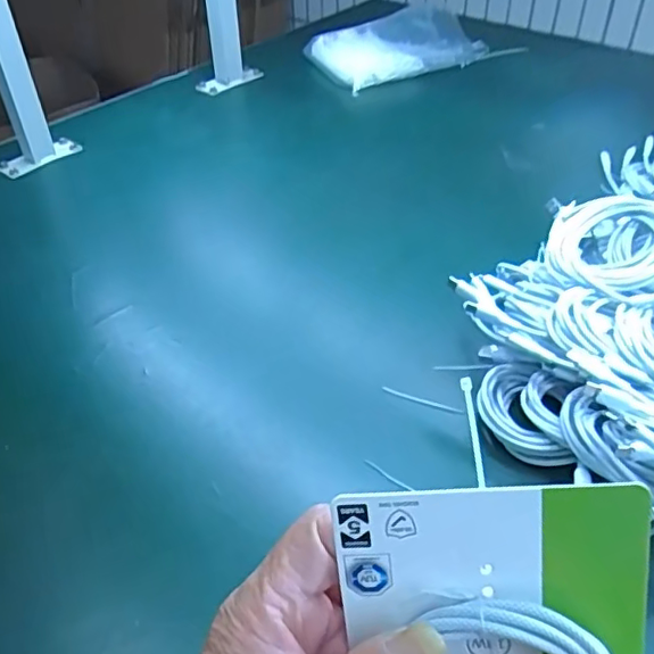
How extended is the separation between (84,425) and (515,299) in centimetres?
33.5

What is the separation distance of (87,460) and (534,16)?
1.45 m

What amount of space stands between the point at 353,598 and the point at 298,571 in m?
0.02

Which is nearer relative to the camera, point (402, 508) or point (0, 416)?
point (402, 508)

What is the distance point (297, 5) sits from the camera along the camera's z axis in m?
1.83

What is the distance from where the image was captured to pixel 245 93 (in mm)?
932

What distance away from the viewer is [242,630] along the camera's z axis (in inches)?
8.44

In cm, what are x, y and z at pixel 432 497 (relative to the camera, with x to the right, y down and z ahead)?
(3.4, 5.5, 20.9)

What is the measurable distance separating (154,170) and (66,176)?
10.4cm

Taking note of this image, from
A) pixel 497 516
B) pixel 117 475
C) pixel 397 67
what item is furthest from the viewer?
pixel 397 67

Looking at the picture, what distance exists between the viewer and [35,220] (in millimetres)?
721

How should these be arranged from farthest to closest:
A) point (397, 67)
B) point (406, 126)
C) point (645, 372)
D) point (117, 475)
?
point (397, 67) > point (406, 126) > point (117, 475) > point (645, 372)

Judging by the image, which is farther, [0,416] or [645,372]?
[0,416]

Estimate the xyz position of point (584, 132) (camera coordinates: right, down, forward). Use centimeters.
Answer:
(32.3, -24.4, 84.0)

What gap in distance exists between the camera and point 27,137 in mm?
798

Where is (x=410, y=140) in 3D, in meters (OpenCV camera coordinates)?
(0.101, -0.227, 0.807)

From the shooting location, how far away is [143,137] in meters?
0.83

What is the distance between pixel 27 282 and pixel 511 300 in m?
0.46

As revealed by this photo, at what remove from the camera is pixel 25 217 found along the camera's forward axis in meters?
0.72

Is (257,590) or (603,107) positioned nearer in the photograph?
(257,590)

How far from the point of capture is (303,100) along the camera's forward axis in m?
0.89

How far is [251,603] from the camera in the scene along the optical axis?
0.721 ft

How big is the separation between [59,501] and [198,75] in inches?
28.15
